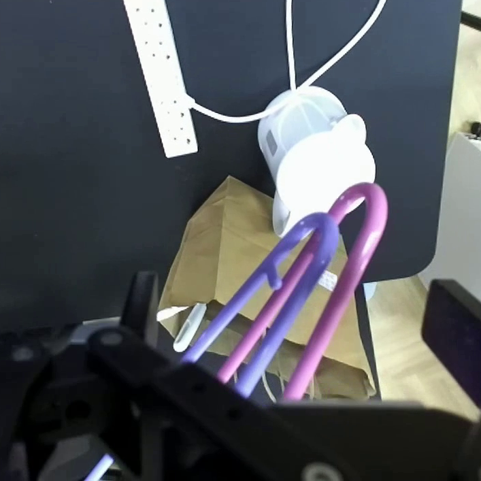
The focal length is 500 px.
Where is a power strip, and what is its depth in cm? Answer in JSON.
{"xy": [177, 118], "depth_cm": 74.5}
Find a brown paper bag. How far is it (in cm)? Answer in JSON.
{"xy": [228, 240], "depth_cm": 68.4}
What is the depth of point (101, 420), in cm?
11.6
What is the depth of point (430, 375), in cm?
212.1
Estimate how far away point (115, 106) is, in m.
0.76
